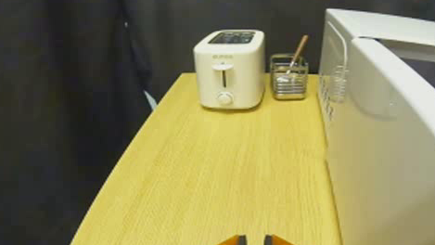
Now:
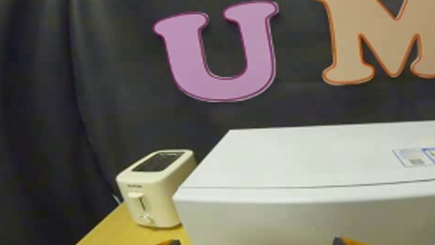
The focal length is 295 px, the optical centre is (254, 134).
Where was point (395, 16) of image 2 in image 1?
out of view
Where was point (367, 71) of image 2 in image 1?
out of view
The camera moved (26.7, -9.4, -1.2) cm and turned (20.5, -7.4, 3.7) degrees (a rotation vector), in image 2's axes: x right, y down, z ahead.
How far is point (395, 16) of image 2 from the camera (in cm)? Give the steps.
Same point in image 1: out of view, so can't triangulate
Estimated depth ≈ 54.5 cm
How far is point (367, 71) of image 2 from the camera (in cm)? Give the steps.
Same point in image 1: out of view, so can't triangulate
Estimated depth ≈ 59.8 cm
